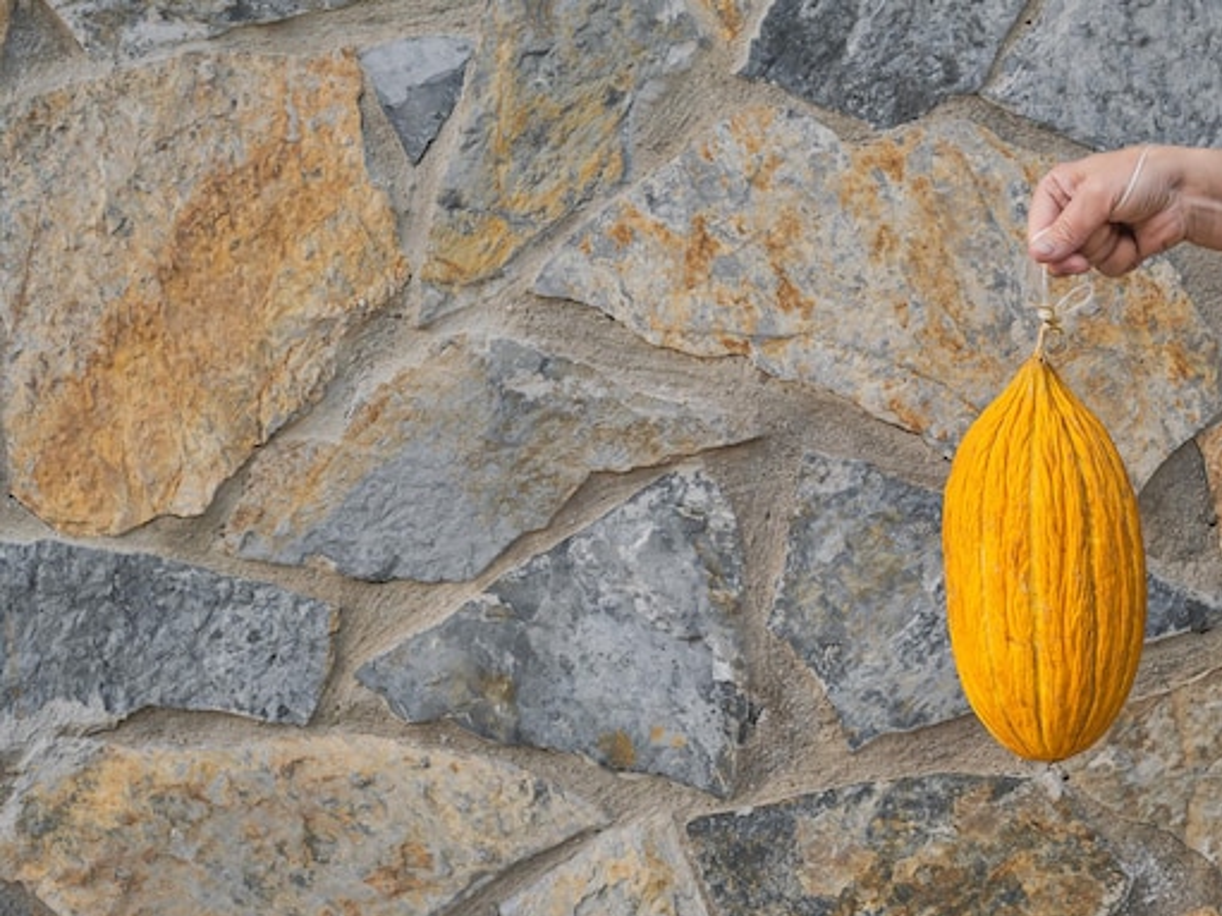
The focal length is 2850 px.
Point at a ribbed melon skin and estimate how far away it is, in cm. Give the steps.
Location: (1043, 570)
Opposite edges: (1034, 359), (1053, 756)
Span in pixels = sqrt((1053 - 1034)^2 + (756 - 359)^2) = 397 px
Physical span: about 21.0 cm
Distance from the camera = focal length * physical span / span in pixels = 2850 * 21.0 / 397 = 150.8 cm
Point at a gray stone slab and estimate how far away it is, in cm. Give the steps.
Location: (460, 462)
Opposite edges: (225, 529), (718, 410)
Span in pixels = sqrt((718 - 225)^2 + (529 - 410)^2) = 507 px
Physical span: about 33.5 cm
Distance from the camera = focal length * physical span / span in pixels = 2850 * 33.5 / 507 = 188.3 cm
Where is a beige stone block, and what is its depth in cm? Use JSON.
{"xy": [886, 281], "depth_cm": 181.6}
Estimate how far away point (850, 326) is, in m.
1.82
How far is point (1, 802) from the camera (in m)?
2.00
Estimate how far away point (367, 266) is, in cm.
188.5
